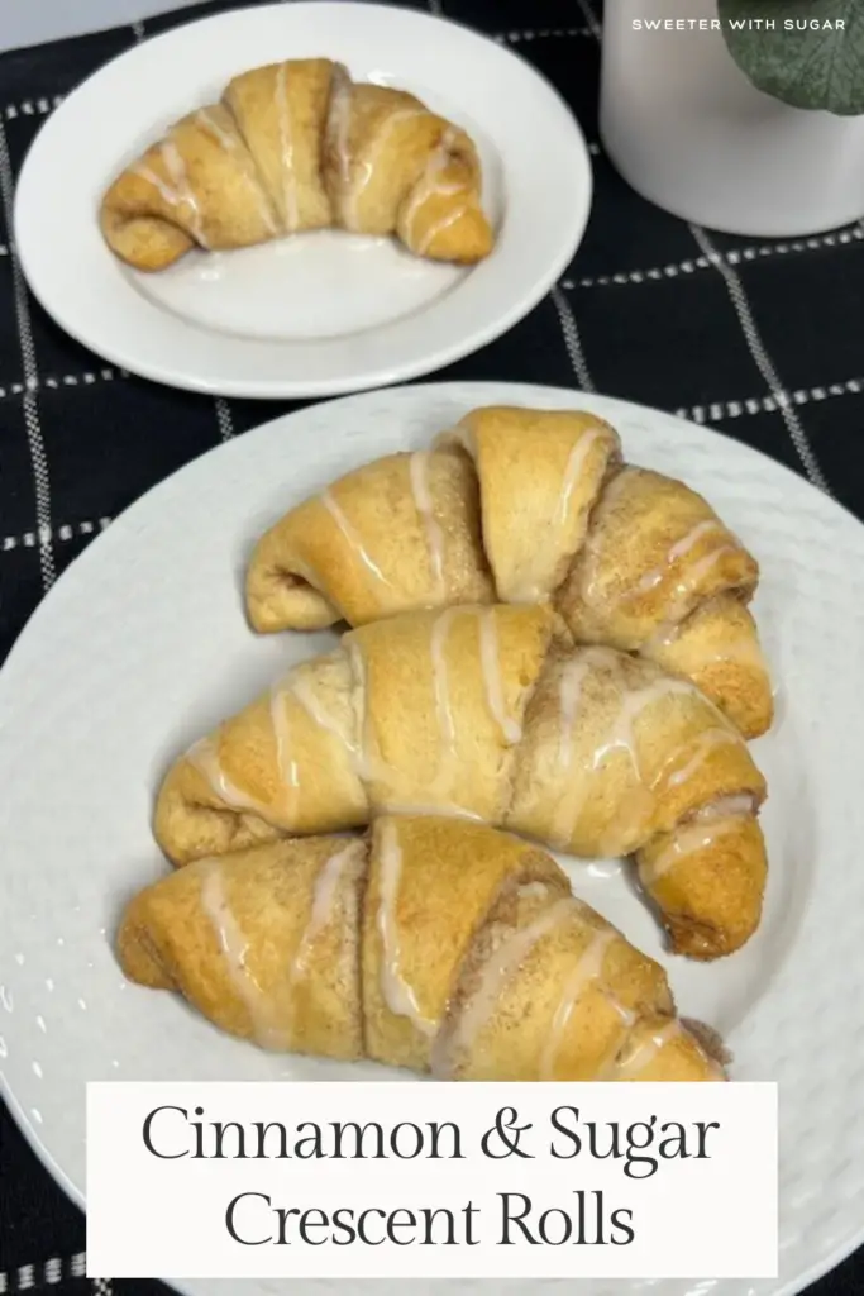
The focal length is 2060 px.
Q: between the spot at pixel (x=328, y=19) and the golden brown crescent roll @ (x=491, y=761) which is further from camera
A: That would be the spot at pixel (x=328, y=19).
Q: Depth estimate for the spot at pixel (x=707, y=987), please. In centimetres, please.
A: The spot at pixel (x=707, y=987) sits about 41.5cm away.
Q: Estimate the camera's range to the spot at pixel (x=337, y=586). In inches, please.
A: It's about 17.5in away.
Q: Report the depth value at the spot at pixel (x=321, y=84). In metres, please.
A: The depth is 0.545m.
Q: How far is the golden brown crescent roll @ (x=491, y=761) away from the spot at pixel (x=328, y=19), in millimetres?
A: About 265mm apart.
